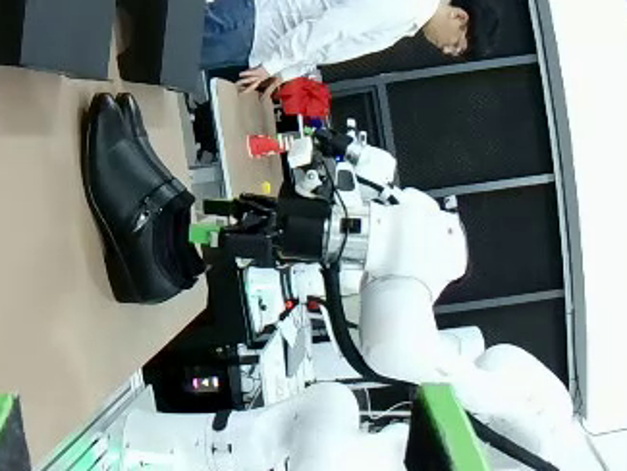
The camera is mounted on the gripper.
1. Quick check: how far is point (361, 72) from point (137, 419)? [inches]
It's about 162.9 in.
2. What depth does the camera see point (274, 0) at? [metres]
About 2.482 m from the camera.
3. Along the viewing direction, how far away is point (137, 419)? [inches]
It's 45.2 in away.
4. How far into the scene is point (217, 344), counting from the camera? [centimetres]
The depth is 224.6 cm.
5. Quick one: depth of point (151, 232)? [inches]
Around 32.6 in.
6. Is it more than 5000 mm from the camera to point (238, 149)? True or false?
false
